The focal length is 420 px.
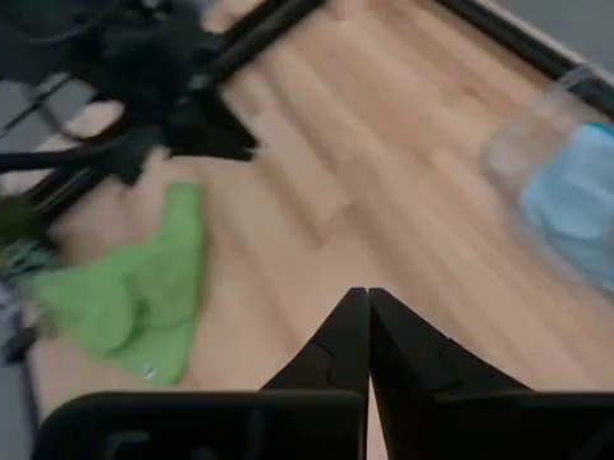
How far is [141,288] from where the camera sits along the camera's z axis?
0.502 meters

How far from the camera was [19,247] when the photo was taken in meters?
0.571

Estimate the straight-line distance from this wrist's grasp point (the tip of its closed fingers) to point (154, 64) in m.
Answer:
0.320

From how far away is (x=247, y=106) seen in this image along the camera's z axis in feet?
1.996

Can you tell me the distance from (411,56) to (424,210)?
0.729 feet

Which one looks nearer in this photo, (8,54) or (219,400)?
(219,400)

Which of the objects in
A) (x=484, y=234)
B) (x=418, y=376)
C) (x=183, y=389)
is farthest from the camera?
(x=183, y=389)

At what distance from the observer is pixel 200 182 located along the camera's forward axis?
585 millimetres

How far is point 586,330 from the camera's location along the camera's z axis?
13.44 inches

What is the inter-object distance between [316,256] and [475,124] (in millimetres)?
234

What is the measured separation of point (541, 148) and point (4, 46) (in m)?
0.465

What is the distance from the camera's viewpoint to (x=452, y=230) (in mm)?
422

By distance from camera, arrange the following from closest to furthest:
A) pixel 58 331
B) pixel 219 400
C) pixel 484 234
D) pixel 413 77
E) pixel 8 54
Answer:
pixel 219 400 → pixel 8 54 → pixel 484 234 → pixel 413 77 → pixel 58 331

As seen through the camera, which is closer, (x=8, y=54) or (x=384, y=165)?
(x=8, y=54)

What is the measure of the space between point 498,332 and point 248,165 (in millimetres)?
367

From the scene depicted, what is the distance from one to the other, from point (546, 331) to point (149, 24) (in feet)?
1.388

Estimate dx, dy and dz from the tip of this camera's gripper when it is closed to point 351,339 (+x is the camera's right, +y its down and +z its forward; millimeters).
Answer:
(-9, 1, -34)

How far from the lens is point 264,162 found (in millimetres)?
555

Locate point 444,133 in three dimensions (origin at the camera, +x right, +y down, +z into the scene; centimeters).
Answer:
(15.9, -11.2, 47.0)

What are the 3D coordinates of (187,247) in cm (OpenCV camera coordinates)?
(-14.4, 2.1, 51.3)

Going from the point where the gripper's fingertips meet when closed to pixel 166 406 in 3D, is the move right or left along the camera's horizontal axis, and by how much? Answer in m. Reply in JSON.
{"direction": "left", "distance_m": 0.029}

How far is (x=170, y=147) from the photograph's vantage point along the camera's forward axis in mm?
382

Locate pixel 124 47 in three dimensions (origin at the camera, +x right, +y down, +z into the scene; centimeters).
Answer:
(-14.5, -14.5, 33.8)

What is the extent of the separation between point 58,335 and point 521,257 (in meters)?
0.586

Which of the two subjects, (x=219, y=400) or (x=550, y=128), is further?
(x=550, y=128)

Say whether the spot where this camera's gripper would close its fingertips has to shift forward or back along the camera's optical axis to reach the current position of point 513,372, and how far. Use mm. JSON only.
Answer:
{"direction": "forward", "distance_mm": 243}

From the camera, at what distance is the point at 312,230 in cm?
48.6
